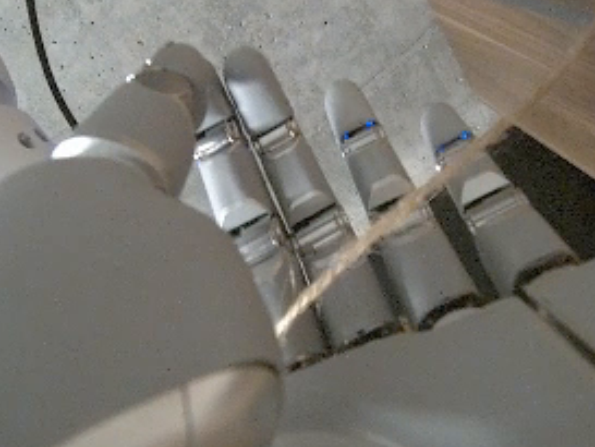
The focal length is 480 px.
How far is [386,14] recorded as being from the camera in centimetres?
77.1

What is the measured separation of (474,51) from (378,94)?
17.1 cm

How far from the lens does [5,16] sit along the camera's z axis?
26.34 inches

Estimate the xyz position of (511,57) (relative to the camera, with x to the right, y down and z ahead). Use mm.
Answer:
(276, -196, 616)

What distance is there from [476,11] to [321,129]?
0.306 meters

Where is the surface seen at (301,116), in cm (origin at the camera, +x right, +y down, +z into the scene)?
(0.9, -16.7, 82.3)

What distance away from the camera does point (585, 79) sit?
0.486 metres

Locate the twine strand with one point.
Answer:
[369,238]

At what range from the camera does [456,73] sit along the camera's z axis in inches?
33.19

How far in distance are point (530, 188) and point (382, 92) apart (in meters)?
0.284

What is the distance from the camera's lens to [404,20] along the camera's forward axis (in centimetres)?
78.1

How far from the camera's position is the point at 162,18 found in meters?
0.708

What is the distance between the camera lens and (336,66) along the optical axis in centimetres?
79.3

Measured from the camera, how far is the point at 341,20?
29.97 inches
